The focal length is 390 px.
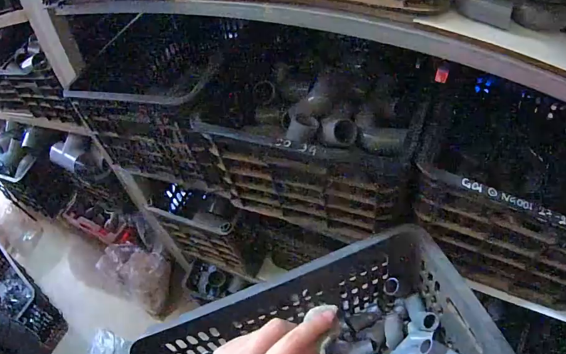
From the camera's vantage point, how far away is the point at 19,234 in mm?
1503

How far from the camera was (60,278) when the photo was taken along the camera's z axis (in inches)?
55.09

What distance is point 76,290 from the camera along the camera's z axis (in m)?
1.36

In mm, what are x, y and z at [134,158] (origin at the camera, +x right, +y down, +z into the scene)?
(-293, -42, 722)

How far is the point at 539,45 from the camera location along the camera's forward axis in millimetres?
287

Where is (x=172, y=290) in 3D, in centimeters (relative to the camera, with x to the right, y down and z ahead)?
(-36.9, 36.0, 118.9)

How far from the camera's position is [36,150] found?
98.4 centimetres

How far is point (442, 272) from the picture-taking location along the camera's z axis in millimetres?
456

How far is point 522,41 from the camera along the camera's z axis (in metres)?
0.29

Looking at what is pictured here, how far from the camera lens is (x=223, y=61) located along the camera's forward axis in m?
0.64

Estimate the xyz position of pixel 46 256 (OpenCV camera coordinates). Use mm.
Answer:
(-1074, 310, 1466)

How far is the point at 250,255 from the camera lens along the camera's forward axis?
3.175ft
